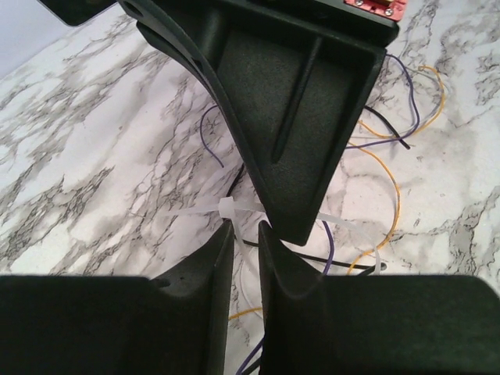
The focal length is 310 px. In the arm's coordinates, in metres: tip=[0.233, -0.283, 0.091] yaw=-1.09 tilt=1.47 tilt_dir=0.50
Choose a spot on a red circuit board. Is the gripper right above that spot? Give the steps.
Red circuit board: at (393, 13)
Where the gripper would land: (262, 278)
Error right in the image ≈ 0.066 m
Error up in the image ≈ 0.032 m
Image right, in the arm's axes = (cos(yaw), sin(yaw)) = (cos(-1.09), sin(-1.09)) = (0.462, -0.887)
Image up, in the arm's axes = (-sin(yaw), cos(yaw)) = (0.887, 0.462)
Move = error right × image right + error up × image up = 0.066 × (0.462, -0.887) + 0.032 × (0.887, 0.462) = (0.059, -0.044) m
Goal = tip + move = (0.233, -0.283) + (0.059, -0.044) = (0.292, -0.327) m
Distance to move = √(0.059² + (-0.044)²) = 0.074 m
Lined up (within 0.02 m)? 0.074 ≥ 0.02, so no
